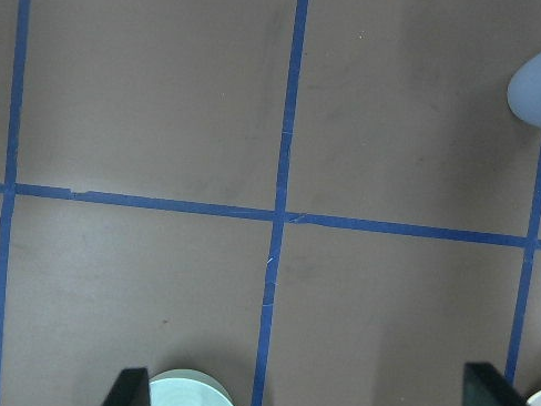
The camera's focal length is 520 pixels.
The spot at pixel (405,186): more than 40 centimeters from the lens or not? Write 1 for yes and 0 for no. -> 1
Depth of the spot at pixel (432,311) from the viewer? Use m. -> ~0.490 meters
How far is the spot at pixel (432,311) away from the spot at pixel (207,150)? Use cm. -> ~25.9 centimeters
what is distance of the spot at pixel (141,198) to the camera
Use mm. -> ~470 millimeters
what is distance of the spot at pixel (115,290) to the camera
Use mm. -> ~479 millimeters
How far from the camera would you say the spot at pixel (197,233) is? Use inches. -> ~18.7 inches
